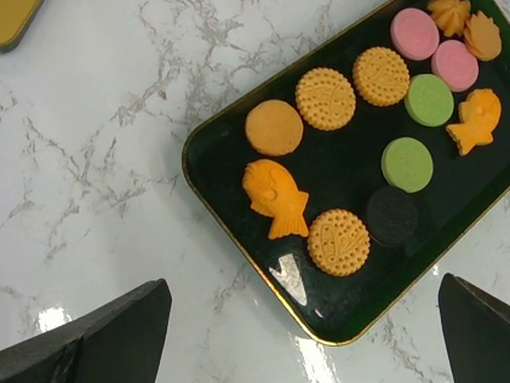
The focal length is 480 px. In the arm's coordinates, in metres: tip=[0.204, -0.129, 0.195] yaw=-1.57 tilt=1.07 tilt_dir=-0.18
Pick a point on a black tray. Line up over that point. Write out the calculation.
Black tray: pixel (333, 165)
Where the gripper would land: (219, 300)
Error right in the image: about 0.083 m
Error up in the image: about 0.102 m
Image right, in the arm's axes = (cos(yaw), sin(yaw)) = (cos(-1.57), sin(-1.57)) = (0.001, -1.000)
Image up, in the arm's axes = (-sin(yaw), cos(yaw)) = (1.000, 0.001)
Move = error right * image right + error up * image up = 0.083 * (0.001, -1.000) + 0.102 * (1.000, 0.001) = (0.102, -0.083) m
Target = tip + move = (0.204, -0.129) + (0.102, -0.083) = (0.306, -0.212) m
Length of the move = sqrt(0.102^2 + (-0.083)^2) = 0.132 m
Already lined up (within 0.02 m)? 0.132 >= 0.02, so no
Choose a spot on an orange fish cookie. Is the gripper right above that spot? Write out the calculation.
Orange fish cookie: pixel (269, 186)
Where the gripper would land: (219, 300)
Error right in the image: about 0.029 m
Error up in the image: about 0.078 m
Image right, in the arm's axes = (cos(yaw), sin(yaw)) = (cos(-1.57), sin(-1.57)) = (0.001, -1.000)
Image up, in the arm's axes = (-sin(yaw), cos(yaw)) = (1.000, 0.001)
Move = error right * image right + error up * image up = 0.029 * (0.001, -1.000) + 0.078 * (1.000, 0.001) = (0.078, -0.029) m
Target = tip + move = (0.204, -0.129) + (0.078, -0.029) = (0.282, -0.158) m
Length of the move = sqrt(0.078^2 + (-0.029)^2) = 0.083 m
Lined up (within 0.02 m)? 0.083 >= 0.02, so no
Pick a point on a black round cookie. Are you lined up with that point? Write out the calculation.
Black round cookie: pixel (390, 211)
Where the gripper would land: (219, 300)
Error right in the image: about 0.125 m
Error up in the image: about 0.067 m
Image right, in the arm's axes = (cos(yaw), sin(yaw)) = (cos(-1.57), sin(-1.57)) = (0.001, -1.000)
Image up, in the arm's axes = (-sin(yaw), cos(yaw)) = (1.000, 0.001)
Move = error right * image right + error up * image up = 0.125 * (0.001, -1.000) + 0.067 * (1.000, 0.001) = (0.067, -0.125) m
Target = tip + move = (0.204, -0.129) + (0.067, -0.125) = (0.271, -0.254) m
Length of the move = sqrt(0.067^2 + (-0.125)^2) = 0.142 m
Lined up (within 0.02 m)? 0.142 >= 0.02, so no
